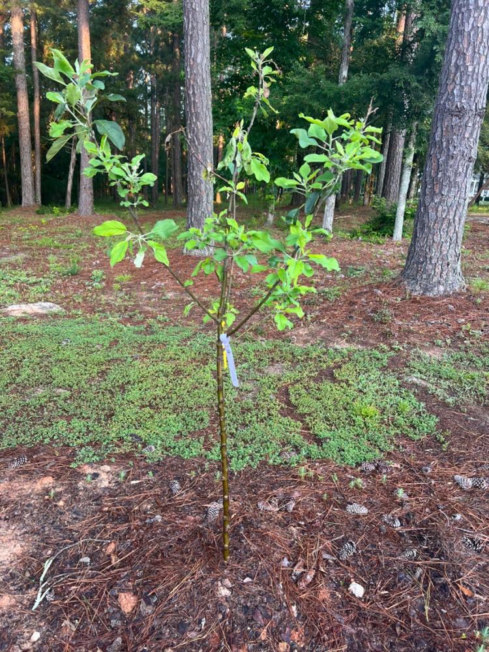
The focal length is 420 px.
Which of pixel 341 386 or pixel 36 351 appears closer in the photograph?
pixel 341 386

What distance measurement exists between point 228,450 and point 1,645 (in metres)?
1.35

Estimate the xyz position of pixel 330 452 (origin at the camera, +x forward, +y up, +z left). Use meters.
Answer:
(2.53, -0.77, -0.52)

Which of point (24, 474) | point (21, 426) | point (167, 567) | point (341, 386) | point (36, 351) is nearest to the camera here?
point (167, 567)

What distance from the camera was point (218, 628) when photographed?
157 cm

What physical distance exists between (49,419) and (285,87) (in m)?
9.50

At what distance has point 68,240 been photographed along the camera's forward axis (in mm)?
9094

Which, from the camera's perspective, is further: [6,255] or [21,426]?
[6,255]

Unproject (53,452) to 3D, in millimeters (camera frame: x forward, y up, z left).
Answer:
(2512, -759, 1147)

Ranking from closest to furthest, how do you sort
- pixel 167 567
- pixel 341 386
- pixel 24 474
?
pixel 167 567, pixel 24 474, pixel 341 386

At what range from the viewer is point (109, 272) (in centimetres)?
670

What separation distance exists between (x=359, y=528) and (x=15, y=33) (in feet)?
58.6

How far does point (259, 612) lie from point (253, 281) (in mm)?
4814

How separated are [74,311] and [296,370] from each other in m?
2.96

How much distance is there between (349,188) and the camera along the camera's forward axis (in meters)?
19.8

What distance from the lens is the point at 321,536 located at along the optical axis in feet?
6.46

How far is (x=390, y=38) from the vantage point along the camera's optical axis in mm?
9977

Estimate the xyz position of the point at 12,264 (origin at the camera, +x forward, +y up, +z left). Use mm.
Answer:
(6914, 1020, 3837)

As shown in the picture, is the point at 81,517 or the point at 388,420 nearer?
the point at 81,517

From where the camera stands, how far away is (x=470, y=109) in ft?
14.0

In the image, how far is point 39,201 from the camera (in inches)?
703

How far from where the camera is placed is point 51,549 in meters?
1.87

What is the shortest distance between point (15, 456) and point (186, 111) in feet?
20.9
